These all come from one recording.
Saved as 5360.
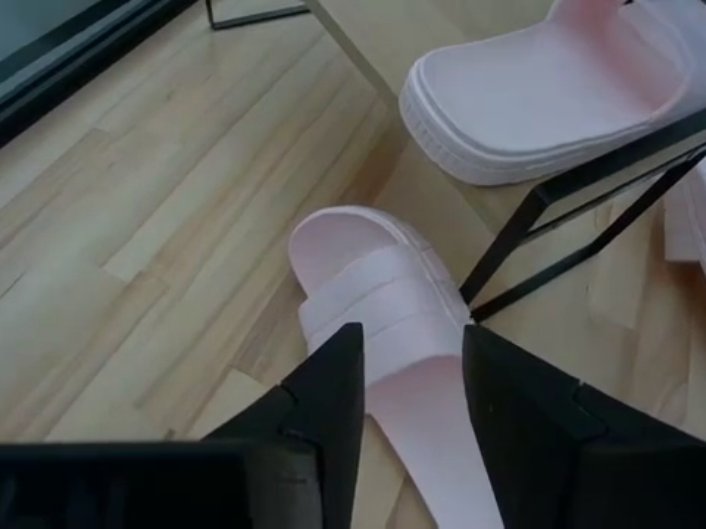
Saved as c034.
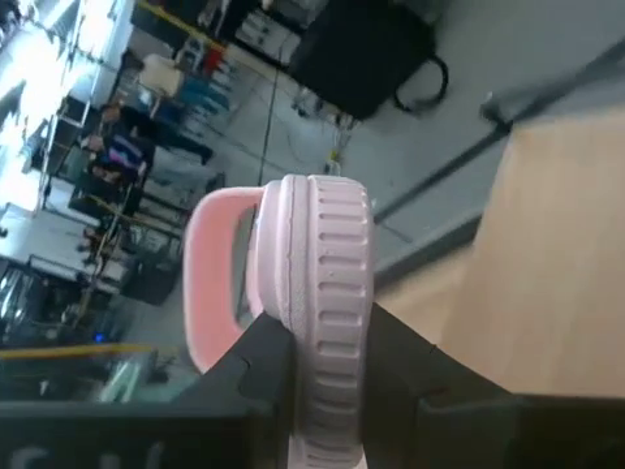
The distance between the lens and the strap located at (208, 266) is 144 mm.
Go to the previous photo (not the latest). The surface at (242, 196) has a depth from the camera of 405 mm.
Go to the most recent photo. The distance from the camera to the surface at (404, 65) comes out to 2295 mm.
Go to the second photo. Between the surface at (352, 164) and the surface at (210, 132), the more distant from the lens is the surface at (210, 132).
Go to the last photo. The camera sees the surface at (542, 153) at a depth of 285 mm.
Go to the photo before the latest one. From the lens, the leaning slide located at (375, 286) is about 272 mm away.
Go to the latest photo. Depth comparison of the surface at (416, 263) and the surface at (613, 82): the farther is the surface at (613, 82).
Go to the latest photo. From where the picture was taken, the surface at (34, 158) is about 4250 mm away.
